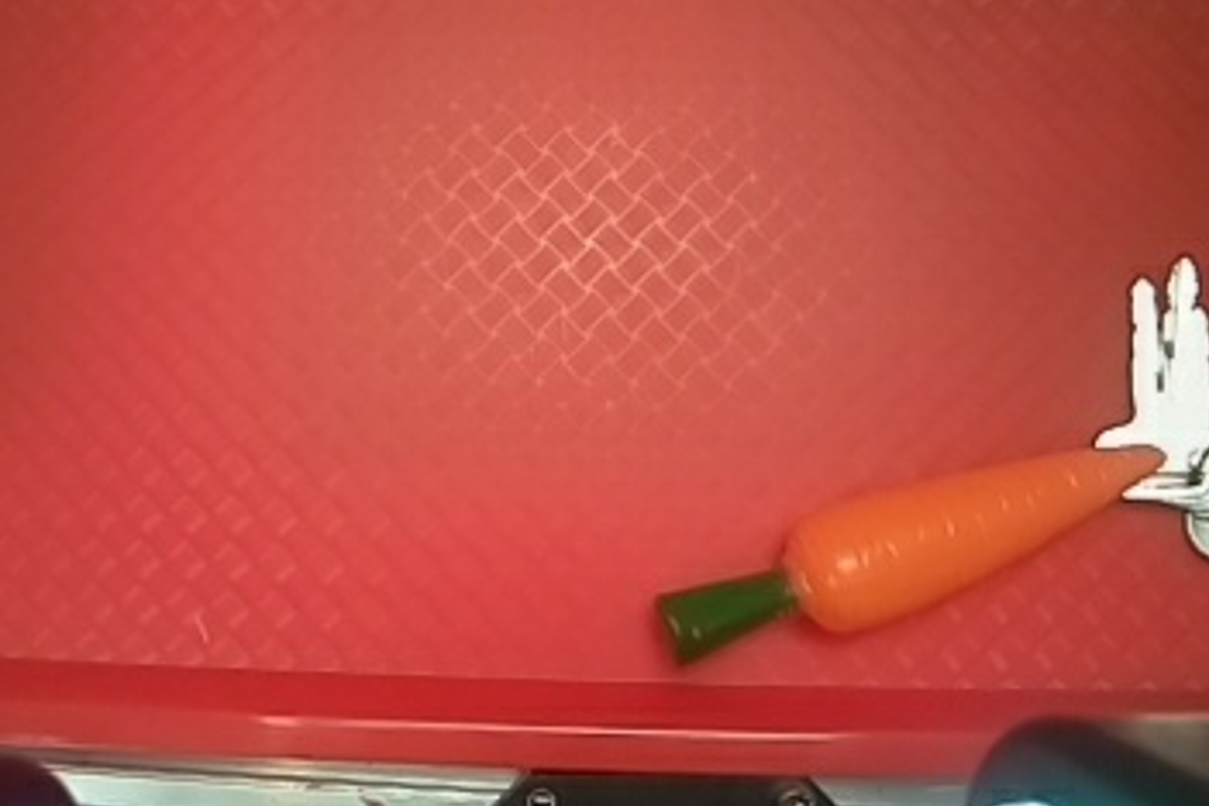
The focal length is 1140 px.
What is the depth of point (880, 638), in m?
0.279
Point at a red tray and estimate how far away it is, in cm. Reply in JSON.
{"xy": [408, 177], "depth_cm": 29.4}
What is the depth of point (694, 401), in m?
0.287
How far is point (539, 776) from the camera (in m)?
0.265
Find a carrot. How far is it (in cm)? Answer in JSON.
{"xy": [869, 559], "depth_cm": 26.4}
